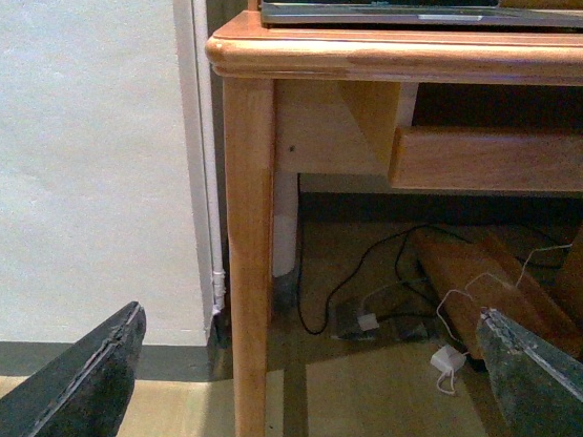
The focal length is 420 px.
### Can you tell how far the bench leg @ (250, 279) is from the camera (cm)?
40.2 cm, roughly.

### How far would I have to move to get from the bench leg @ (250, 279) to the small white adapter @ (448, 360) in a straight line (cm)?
The distance is about 74.7 cm.

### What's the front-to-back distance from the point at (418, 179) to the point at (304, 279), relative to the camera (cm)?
The point at (304, 279) is farther by 92.6 cm.

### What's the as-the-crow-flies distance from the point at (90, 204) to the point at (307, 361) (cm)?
59.2 cm

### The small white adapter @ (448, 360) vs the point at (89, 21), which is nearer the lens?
Going with the point at (89, 21).

